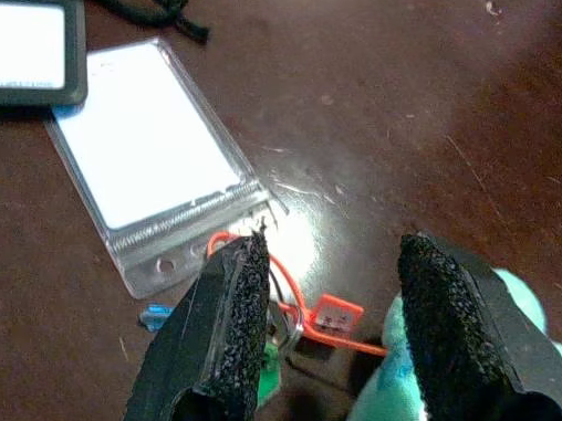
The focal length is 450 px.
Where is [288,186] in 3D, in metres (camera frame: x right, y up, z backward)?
(0.003, 0.010, -0.179)

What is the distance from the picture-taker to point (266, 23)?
0.225 metres

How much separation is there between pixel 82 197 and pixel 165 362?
100mm

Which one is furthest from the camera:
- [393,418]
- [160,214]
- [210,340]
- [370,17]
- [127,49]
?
[370,17]

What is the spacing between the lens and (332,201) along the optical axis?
0.180 metres

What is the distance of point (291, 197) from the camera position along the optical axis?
0.177 meters

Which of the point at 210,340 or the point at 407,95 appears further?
the point at 407,95

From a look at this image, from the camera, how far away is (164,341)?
3.05 inches

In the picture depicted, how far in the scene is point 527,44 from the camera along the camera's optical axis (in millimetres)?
283

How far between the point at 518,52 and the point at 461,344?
0.262 meters

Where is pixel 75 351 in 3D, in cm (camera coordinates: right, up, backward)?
(-5.8, -4.0, -13.0)

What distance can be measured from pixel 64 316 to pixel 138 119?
7.8 cm

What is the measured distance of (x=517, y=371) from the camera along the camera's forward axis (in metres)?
0.067

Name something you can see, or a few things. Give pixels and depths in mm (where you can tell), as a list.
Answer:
- keys (295, 317): 151 mm
- teal tag (527, 302)

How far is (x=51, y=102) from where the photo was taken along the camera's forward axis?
16.7 centimetres

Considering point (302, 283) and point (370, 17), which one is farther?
point (370, 17)

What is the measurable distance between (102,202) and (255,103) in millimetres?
78

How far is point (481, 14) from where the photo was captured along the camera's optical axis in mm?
289
